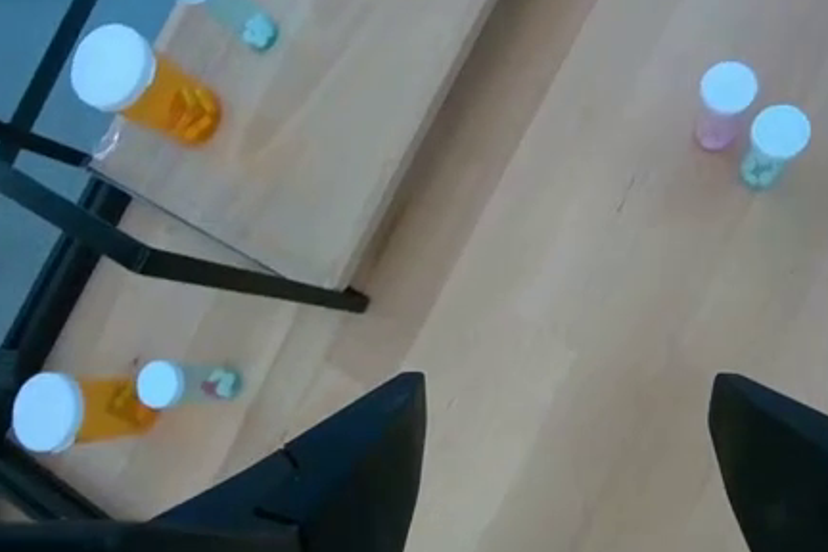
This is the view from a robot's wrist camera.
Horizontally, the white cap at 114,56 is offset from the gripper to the left.
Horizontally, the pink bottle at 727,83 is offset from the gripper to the right.
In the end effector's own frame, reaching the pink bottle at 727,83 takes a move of 9.5 centimeters right, 5.3 centimeters up and 22.4 centimeters forward.
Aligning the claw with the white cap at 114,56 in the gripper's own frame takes 21.8 centimeters left and 6.7 centimeters up.
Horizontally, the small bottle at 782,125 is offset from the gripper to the right.
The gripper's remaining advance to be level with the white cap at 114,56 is 24.8 centimeters.
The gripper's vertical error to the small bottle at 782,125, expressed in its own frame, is 3.5 centimeters up.
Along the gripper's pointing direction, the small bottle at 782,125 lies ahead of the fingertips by 21.0 centimeters.
